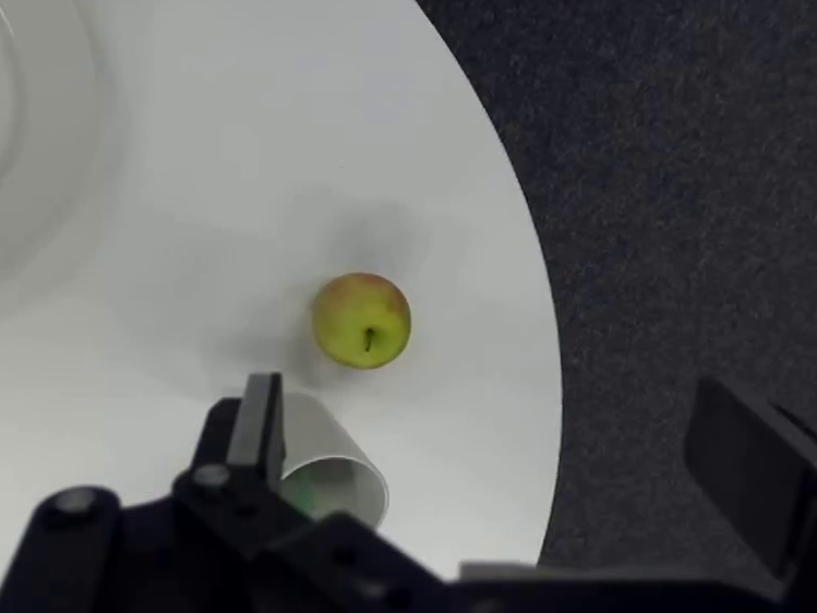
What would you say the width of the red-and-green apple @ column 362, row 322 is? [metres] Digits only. 0.07
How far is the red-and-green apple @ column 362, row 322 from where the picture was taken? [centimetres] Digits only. 50
